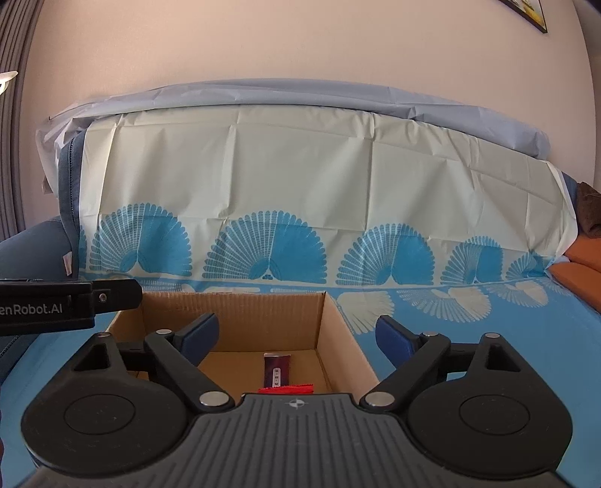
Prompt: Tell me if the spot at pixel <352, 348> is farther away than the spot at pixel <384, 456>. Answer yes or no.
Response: Yes

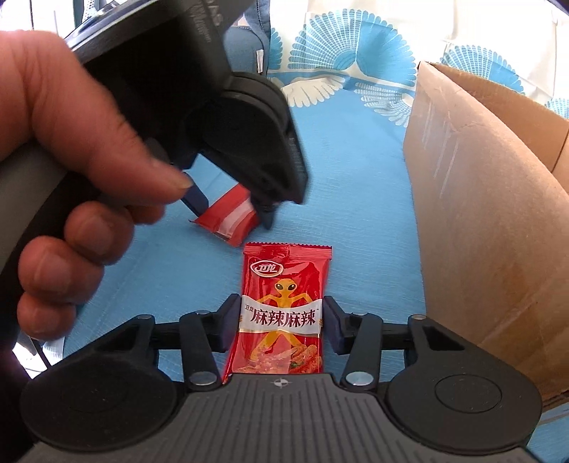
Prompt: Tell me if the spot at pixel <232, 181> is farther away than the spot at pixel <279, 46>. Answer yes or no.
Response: No

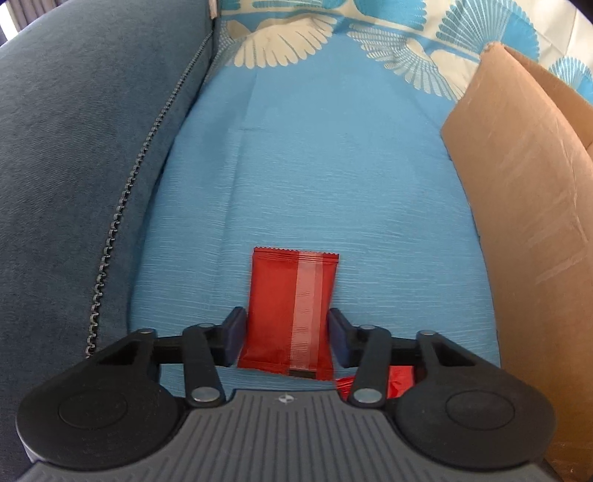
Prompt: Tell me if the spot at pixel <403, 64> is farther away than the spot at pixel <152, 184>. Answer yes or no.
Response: Yes

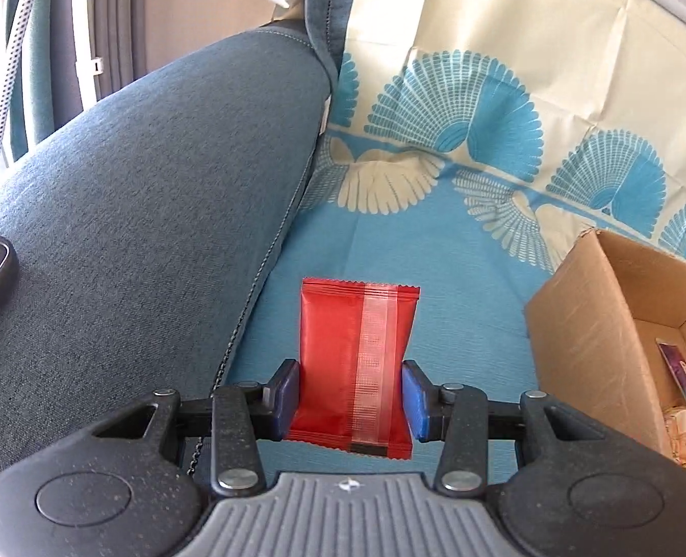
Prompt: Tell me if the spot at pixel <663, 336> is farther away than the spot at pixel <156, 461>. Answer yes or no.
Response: Yes

